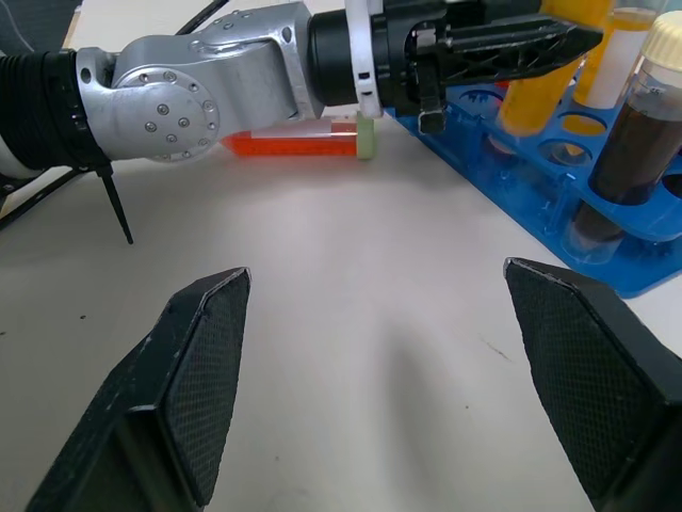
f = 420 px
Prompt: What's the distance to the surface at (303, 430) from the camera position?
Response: About 6.4 inches from the camera.

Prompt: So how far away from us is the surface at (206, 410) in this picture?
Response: The depth is 2.8 inches.

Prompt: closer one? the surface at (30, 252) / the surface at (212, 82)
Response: The surface at (212, 82) is closer.

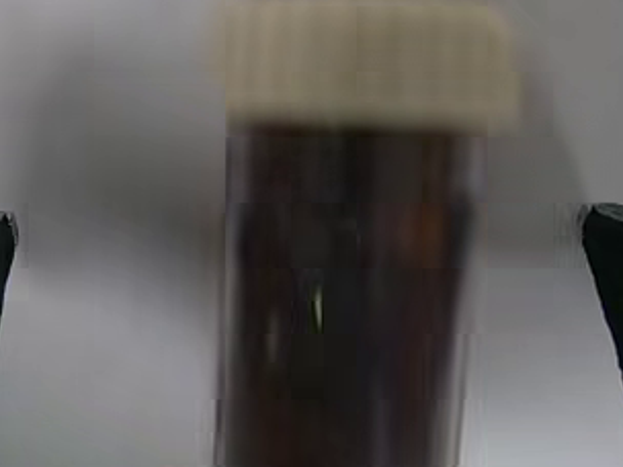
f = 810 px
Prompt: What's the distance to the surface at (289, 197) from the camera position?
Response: About 3.2 inches from the camera.

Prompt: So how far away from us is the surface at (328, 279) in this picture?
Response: The depth is 3.2 inches.

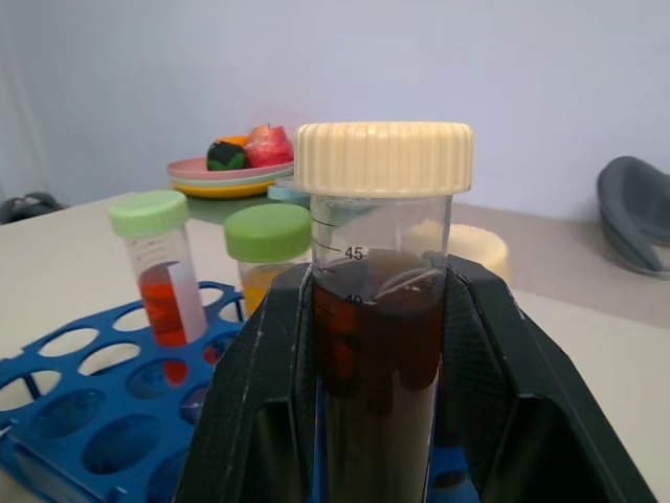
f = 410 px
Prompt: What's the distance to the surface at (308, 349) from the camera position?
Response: About 2.8 inches from the camera.

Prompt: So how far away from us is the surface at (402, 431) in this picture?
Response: The depth is 3.3 inches.

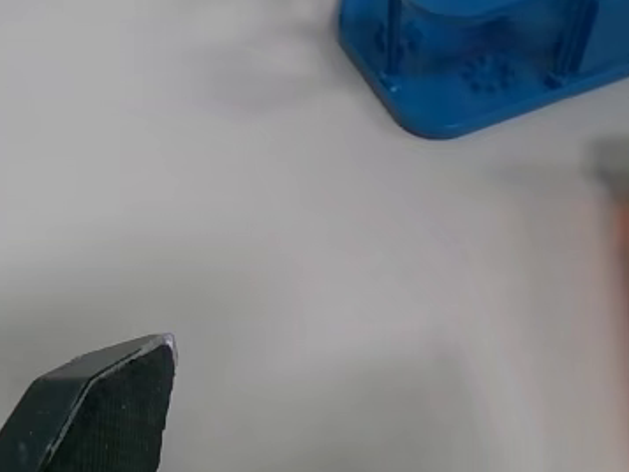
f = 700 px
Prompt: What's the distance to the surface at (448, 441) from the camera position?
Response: About 5.8 inches from the camera.

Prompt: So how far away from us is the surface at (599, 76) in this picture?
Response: The depth is 8.8 inches.

